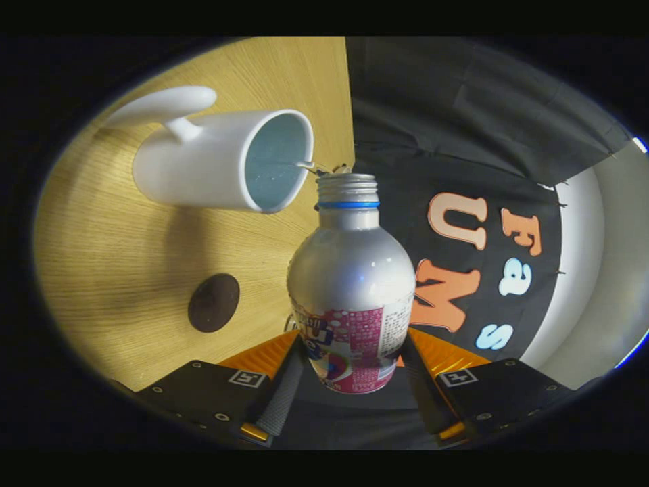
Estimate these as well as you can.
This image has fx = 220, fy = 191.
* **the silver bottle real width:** 6.1 cm
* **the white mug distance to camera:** 6.8 cm
